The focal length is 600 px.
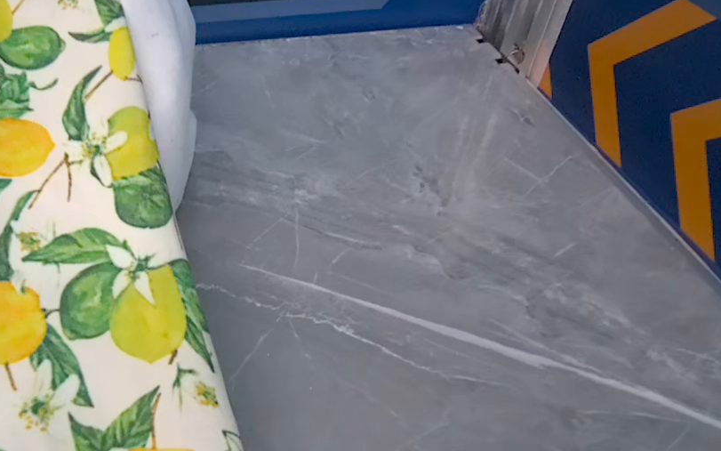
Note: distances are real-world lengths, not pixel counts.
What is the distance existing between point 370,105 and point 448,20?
168mm

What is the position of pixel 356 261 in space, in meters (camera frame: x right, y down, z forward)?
(-0.004, 0.015, 0.269)

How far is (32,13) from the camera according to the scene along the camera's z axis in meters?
0.192

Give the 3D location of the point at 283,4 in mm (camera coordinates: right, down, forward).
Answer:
(-60, -148, 450)

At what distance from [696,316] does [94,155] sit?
239 mm

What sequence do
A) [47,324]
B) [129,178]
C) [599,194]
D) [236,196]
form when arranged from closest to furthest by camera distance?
[47,324] < [129,178] < [236,196] < [599,194]

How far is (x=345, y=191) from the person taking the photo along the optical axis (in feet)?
0.996

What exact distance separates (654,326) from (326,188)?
0.477 ft

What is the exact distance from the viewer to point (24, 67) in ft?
0.599

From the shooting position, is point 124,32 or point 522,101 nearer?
point 124,32

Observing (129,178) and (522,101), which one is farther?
(522,101)

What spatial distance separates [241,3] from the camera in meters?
0.438

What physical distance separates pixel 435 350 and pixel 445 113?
168 millimetres

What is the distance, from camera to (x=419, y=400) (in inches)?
8.67

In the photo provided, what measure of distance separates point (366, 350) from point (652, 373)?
0.104m

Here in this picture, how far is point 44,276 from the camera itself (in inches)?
6.07

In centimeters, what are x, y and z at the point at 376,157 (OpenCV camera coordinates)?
(0.4, -3.2, 33.0)

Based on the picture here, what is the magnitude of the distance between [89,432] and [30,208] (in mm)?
66

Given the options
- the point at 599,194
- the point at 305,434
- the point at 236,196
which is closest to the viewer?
the point at 305,434

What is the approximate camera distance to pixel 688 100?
396 millimetres

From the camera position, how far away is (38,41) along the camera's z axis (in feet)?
0.615

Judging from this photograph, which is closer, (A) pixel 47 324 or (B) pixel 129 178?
(A) pixel 47 324

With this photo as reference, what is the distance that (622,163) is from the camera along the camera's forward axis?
440 millimetres
